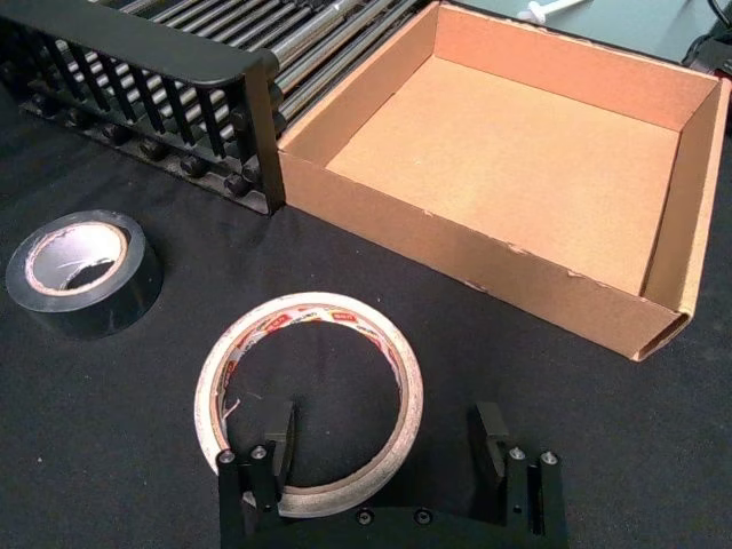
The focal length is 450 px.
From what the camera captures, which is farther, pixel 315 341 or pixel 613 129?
pixel 613 129

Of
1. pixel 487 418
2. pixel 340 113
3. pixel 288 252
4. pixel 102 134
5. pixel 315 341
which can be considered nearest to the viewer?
pixel 487 418

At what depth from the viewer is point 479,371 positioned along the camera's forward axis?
0.20 metres

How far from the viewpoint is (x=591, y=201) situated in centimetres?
26.4

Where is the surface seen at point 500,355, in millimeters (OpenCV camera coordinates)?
(60, 34, 204)

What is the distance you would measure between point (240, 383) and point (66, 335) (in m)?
0.08

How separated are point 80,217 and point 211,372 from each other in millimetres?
105

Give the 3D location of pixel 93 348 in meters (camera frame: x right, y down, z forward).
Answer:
(-0.125, 0.030, 0.203)

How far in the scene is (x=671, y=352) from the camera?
0.677 ft

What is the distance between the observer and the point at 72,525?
0.16 meters

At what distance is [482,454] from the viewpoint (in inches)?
6.78

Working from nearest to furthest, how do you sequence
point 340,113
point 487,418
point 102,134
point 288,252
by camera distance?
point 487,418 → point 288,252 → point 340,113 → point 102,134

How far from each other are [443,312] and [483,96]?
19.2 cm

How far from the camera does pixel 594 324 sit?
20.1 cm

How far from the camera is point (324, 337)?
0.21m

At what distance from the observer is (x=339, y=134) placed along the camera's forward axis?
27.7 centimetres

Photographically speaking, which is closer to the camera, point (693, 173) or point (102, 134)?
point (693, 173)

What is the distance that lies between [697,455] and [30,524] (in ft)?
0.84

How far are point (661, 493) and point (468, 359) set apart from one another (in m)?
0.09

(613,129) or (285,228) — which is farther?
(613,129)

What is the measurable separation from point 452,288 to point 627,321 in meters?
0.08

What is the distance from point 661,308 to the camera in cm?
17.5

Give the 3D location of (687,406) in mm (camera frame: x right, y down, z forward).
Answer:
(137, 54, 191)
